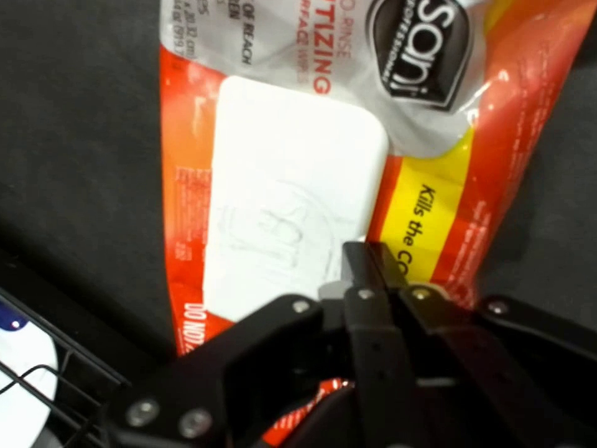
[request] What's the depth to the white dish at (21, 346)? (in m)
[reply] The depth is 0.291 m.
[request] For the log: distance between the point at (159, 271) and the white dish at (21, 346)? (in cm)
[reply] 10.6 cm
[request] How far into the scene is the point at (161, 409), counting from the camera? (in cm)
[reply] It's 8.3 cm away.
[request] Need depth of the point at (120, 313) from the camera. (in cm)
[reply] That's 31.1 cm.
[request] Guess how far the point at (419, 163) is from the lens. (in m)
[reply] About 0.145 m.
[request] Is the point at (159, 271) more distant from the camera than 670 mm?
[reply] no
